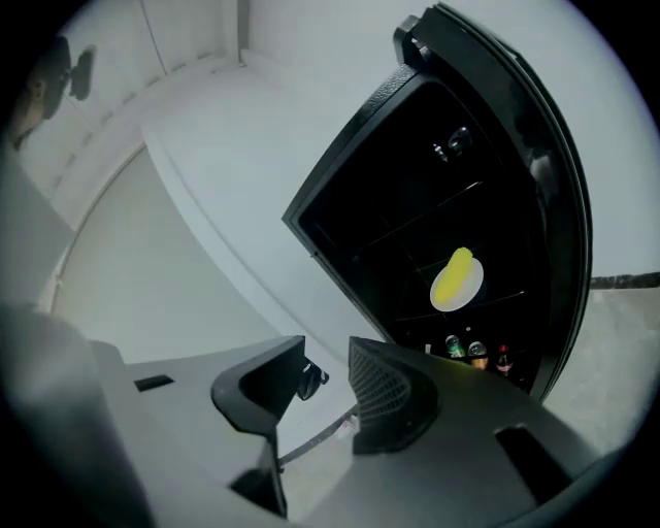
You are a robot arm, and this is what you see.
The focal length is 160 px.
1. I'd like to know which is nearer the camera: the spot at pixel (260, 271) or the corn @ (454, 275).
the corn @ (454, 275)
